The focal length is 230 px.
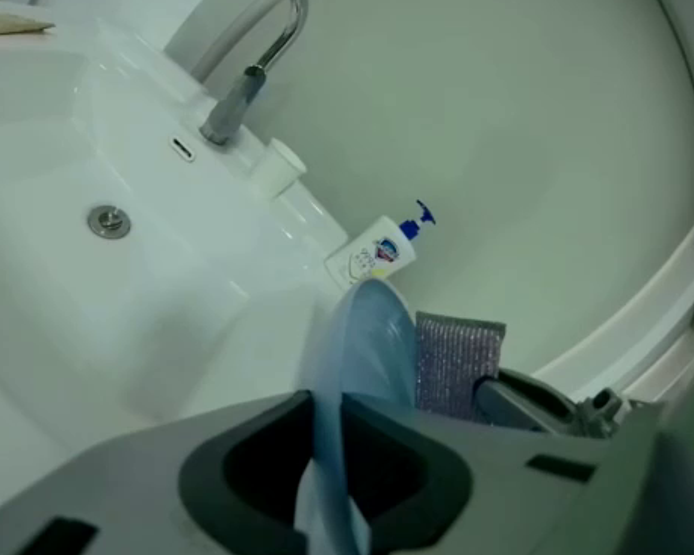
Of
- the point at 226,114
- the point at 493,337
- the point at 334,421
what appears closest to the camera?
the point at 334,421

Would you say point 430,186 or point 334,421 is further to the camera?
point 430,186

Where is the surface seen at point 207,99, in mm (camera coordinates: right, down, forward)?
(-242, -327, 304)

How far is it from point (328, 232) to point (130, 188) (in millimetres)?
352

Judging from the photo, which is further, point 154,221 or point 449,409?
point 154,221

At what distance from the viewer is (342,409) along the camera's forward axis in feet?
0.30

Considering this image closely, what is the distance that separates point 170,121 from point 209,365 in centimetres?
36.8

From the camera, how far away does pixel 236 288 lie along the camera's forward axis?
335mm

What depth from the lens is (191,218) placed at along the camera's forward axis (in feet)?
0.97

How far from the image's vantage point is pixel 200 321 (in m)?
0.27

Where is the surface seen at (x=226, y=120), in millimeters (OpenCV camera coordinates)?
(-159, -217, 248)

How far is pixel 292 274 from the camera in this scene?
370 mm

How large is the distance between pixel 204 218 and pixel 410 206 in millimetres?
457

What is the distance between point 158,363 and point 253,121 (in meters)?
0.54

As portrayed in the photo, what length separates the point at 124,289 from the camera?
211 millimetres

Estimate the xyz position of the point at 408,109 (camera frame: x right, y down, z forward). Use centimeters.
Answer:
(14.9, -38.3, 45.2)

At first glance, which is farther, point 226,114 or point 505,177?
point 505,177

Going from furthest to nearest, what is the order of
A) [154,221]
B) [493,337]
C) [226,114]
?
[154,221], [226,114], [493,337]

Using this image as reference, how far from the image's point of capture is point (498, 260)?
24.01 inches

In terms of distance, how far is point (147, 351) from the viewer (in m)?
0.20

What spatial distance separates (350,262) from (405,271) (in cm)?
29.0

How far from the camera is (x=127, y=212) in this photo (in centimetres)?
24.9

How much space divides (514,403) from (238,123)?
1.439 ft
